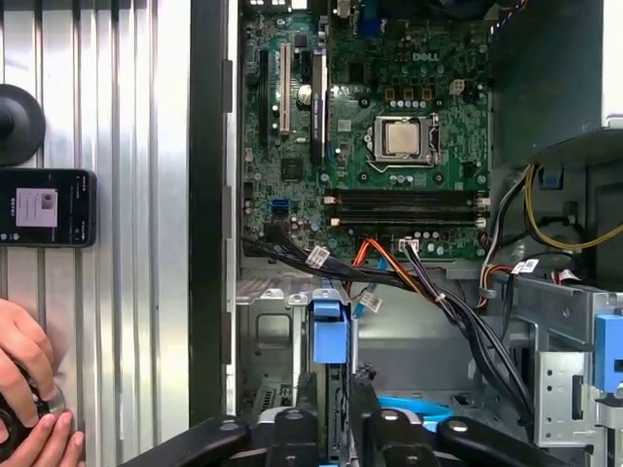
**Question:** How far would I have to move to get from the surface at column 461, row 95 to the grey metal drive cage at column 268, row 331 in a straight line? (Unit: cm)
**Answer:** 30.9 cm.

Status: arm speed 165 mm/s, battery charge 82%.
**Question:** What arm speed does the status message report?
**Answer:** 165 mm/s

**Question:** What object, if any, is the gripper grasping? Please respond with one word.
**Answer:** Nothing

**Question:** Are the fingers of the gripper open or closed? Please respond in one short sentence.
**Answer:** The gripper is slightly open.

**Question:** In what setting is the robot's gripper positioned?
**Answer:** Above an open desktop computer case

